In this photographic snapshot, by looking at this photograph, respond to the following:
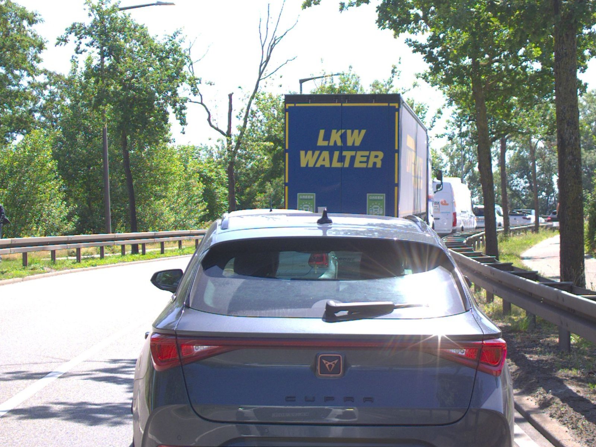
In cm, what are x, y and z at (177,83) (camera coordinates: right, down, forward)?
(-369, -428, 3908)

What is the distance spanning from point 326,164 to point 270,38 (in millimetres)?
22747

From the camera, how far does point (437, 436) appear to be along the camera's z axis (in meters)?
4.85

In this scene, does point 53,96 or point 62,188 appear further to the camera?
point 53,96

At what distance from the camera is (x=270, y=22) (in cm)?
4980

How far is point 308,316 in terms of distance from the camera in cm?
500

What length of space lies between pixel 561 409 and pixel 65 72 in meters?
58.2

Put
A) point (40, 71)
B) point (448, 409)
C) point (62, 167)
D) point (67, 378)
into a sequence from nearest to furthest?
point (448, 409) < point (67, 378) < point (62, 167) < point (40, 71)

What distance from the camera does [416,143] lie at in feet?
97.1

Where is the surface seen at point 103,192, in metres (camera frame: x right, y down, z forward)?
(-8.18, -1.29, 53.51)

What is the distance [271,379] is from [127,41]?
35.1m

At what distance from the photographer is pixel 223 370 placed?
4.95 m

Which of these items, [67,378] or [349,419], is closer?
[349,419]

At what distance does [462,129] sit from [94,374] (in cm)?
2721

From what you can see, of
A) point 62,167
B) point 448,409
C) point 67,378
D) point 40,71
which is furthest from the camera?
point 40,71

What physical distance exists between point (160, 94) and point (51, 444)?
3063cm

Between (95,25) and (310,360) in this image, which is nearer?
(310,360)

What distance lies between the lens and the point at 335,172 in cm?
2819

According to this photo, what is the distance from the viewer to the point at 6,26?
64.8 metres

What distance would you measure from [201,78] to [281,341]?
117 ft

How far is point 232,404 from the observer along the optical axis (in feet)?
16.2

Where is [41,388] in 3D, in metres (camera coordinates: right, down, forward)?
(-2.09, 1.34, 10.37)

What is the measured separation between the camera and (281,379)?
16.3 ft
